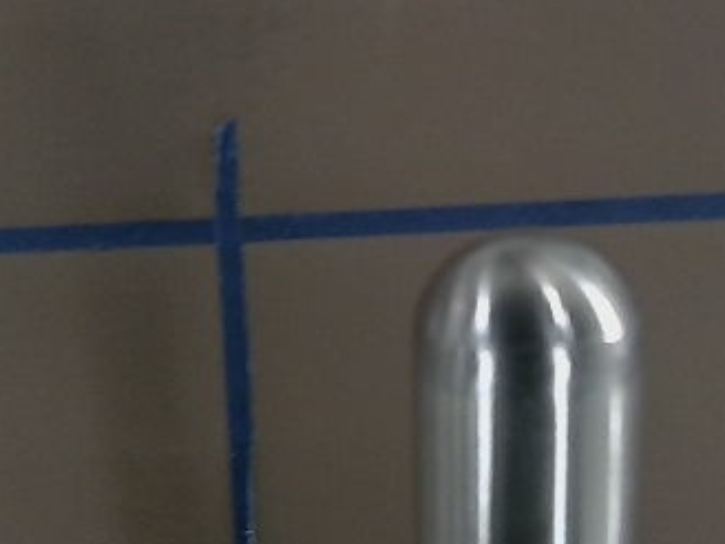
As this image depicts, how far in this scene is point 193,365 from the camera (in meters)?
0.380

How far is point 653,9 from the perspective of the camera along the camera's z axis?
14.44 inches

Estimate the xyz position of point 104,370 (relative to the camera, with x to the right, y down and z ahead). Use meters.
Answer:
(-0.094, 0.036, 0.385)

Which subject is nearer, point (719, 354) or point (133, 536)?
point (719, 354)

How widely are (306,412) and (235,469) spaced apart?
3.3 centimetres

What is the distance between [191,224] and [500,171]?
0.115m

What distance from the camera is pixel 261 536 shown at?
0.372 m

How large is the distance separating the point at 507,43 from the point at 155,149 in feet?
0.441

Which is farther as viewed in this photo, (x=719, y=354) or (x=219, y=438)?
(x=219, y=438)

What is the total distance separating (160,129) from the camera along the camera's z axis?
0.388 m

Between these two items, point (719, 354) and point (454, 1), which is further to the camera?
point (454, 1)

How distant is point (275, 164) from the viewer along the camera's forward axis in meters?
0.381

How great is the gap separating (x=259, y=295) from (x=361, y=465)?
7.2cm

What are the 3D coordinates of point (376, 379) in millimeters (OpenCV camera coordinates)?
(5, 39, 370)

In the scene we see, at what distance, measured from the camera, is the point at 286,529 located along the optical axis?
0.371 meters

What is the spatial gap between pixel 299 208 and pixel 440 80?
2.73 inches

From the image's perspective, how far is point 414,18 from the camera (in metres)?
0.378

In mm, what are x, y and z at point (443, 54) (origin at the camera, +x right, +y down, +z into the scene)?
(29, -79, 376)

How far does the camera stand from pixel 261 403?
0.376 meters

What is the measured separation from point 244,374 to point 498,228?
0.349ft

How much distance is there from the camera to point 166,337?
1.255 feet
